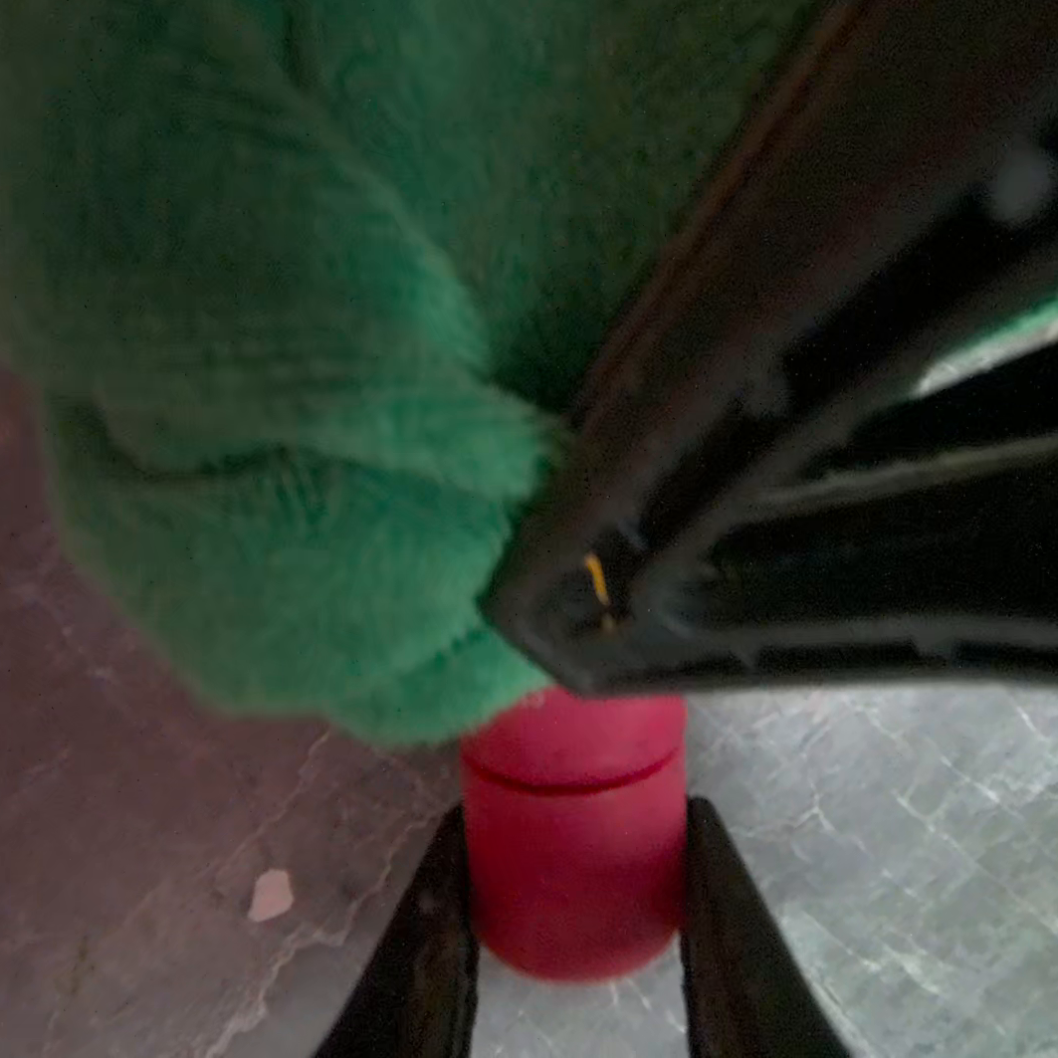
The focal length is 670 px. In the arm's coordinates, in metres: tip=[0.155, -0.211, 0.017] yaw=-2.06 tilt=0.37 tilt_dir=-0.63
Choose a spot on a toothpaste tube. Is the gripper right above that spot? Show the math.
Toothpaste tube: at (571, 762)
Where the gripper would land: (575, 795)
Offset right in the picture ≈ -0.002 m
Offset up in the picture ≈ 0.021 m
Picture right, in the arm's axes = (cos(yaw), sin(yaw)) = (cos(-2.06), sin(-2.06)) = (-0.470, -0.883)
Picture up, in the arm's axes = (-sin(yaw), cos(yaw)) = (0.883, -0.470)
Move = offset right * picture right + offset up * picture up = -0.002 * (-0.470, -0.883) + 0.021 * (0.883, -0.470) = (0.019, -0.008) m
Goal = tip + move = (0.155, -0.211) + (0.019, -0.008) = (0.174, -0.219) m
Distance to move = sqrt(0.019^2 + (-0.008)^2) = 0.021 m
Lined up (within 0.02 m)? 0.021 >= 0.02, so no
